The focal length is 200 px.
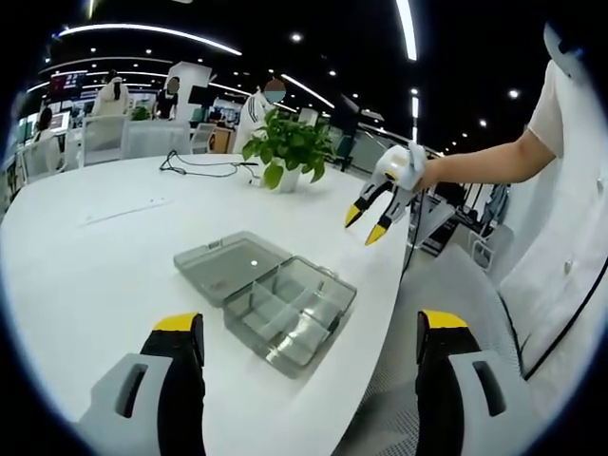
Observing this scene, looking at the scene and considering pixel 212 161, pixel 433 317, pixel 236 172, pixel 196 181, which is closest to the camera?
pixel 433 317

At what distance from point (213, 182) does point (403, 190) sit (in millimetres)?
609

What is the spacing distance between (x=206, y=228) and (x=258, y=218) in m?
0.15

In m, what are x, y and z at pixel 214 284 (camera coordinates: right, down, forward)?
(-0.124, 0.076, 0.236)

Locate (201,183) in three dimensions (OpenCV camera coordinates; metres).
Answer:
(-0.366, -0.148, 0.610)

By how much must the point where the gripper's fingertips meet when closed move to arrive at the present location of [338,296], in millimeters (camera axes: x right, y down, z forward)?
(44, 50, 180)

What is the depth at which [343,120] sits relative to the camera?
6.195 ft

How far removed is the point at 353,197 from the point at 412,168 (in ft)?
2.54

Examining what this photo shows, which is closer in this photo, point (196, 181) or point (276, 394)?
point (276, 394)

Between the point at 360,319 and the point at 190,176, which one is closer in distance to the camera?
the point at 360,319

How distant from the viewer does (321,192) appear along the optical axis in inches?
36.57

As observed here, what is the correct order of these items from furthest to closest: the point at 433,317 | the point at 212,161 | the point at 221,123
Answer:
the point at 221,123
the point at 212,161
the point at 433,317

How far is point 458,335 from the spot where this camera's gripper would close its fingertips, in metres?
0.09

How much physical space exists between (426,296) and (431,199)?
3.22 metres

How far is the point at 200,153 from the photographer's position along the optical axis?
97.42 inches

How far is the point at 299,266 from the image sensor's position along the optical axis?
32.2 cm

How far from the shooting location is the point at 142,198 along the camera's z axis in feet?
1.33

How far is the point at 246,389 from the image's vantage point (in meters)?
0.15

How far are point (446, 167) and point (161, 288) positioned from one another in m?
0.54

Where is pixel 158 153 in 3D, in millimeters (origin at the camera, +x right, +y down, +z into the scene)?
(-858, -419, 849)

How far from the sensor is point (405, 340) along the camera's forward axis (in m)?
0.25

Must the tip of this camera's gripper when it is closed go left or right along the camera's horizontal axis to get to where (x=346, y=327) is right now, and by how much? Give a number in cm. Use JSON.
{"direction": "right", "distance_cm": 5.3}

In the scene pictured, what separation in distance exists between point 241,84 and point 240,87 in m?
0.12

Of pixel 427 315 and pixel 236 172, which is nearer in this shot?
pixel 427 315

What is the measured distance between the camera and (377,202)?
1.12m

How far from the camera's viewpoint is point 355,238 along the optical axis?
0.57m

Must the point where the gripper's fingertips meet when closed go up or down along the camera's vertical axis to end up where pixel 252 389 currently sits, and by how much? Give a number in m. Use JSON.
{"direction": "down", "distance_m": 0.111}
